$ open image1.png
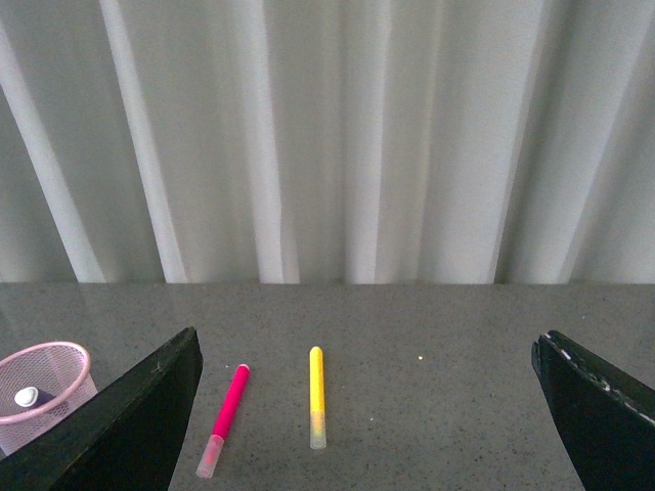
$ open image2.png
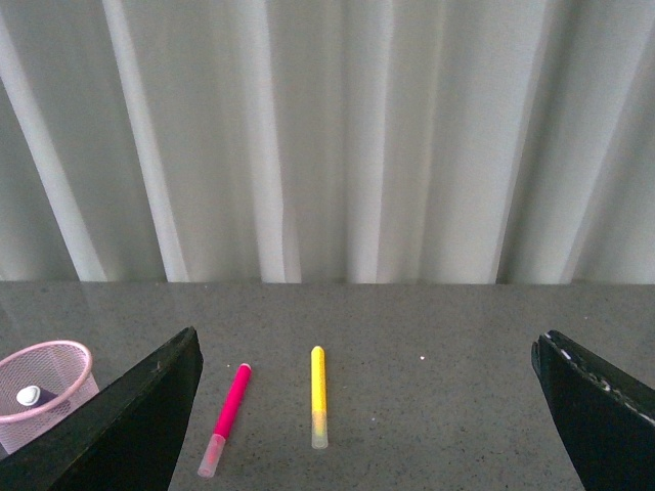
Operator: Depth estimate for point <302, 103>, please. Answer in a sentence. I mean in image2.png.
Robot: Point <302, 103> sits about 549 mm away.
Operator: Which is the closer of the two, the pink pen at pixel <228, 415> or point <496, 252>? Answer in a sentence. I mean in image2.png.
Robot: The pink pen at pixel <228, 415> is nearer.
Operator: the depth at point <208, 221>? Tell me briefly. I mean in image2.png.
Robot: 634 mm or so.
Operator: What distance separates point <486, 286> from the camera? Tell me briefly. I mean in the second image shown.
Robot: Around 632 mm.
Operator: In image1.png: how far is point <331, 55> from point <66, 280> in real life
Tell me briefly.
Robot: About 588 mm apart.
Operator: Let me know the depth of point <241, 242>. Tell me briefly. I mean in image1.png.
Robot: 677 mm from the camera.
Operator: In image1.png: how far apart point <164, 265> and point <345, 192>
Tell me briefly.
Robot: Roughly 311 mm in a straight line.
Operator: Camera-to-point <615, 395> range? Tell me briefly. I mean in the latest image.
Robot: About 74 mm from the camera.
